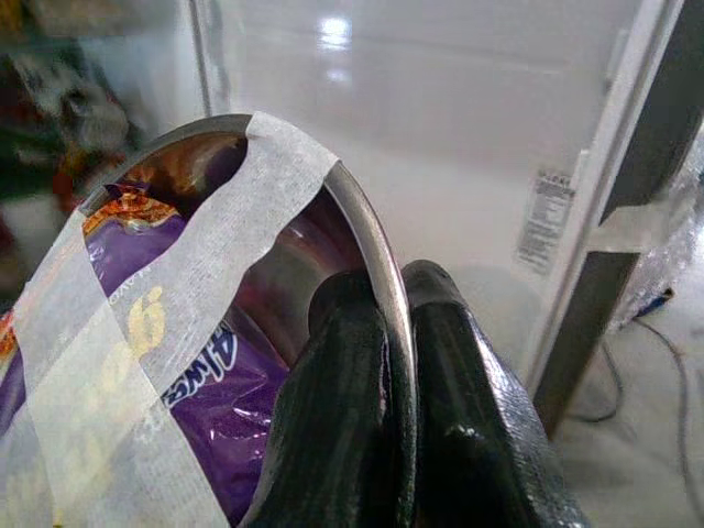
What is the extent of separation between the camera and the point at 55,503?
10.3cm

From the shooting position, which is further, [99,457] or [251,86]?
[251,86]

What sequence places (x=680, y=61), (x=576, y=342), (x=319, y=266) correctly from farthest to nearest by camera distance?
1. (x=576, y=342)
2. (x=680, y=61)
3. (x=319, y=266)

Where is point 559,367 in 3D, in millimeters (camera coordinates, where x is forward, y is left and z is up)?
(441, -207, -111)

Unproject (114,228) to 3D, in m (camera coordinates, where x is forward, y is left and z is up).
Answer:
(0.136, 0.074, 0.009)

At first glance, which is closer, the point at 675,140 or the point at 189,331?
the point at 189,331

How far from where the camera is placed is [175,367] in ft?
0.325

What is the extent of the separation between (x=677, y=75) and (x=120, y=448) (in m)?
0.365

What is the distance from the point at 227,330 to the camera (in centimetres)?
10.4

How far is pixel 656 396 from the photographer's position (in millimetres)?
1000

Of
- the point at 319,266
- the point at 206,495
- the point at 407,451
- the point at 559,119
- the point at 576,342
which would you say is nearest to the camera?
the point at 407,451

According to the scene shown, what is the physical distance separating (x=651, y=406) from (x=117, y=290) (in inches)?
46.18

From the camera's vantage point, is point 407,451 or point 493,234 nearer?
point 407,451

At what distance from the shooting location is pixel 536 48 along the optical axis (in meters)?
0.343

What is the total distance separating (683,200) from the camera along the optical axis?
0.340 meters

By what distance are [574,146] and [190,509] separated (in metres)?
0.367

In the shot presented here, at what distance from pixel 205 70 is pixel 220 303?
19.68 inches

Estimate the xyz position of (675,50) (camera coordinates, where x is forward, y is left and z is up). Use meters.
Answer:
(0.283, -0.207, 0.133)

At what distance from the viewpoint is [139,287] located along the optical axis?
115mm

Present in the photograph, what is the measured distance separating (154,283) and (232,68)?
514mm

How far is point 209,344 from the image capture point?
100 millimetres

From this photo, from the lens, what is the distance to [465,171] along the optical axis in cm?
42.4

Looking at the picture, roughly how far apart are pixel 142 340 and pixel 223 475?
0.126ft
